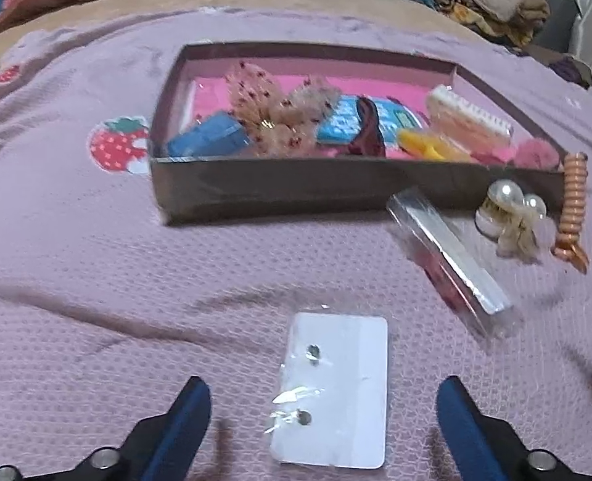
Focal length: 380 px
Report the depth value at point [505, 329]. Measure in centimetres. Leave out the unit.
17
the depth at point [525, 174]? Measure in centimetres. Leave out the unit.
21
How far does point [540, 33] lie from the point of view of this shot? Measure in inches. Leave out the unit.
56
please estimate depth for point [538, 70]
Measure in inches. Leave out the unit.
23
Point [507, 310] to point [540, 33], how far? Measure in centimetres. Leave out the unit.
201
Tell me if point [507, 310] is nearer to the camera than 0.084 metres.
Nope.
